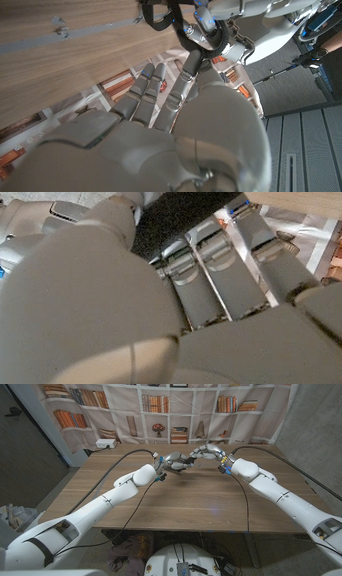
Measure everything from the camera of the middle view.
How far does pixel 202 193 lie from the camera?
0.381ft

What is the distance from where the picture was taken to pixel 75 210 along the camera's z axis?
25.5 cm

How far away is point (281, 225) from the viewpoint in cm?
53.3

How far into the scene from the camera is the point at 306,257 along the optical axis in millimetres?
494

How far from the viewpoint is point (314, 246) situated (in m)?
0.483

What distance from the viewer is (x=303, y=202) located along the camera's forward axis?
44.0cm

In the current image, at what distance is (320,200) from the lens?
401 mm

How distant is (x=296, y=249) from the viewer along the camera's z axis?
506mm
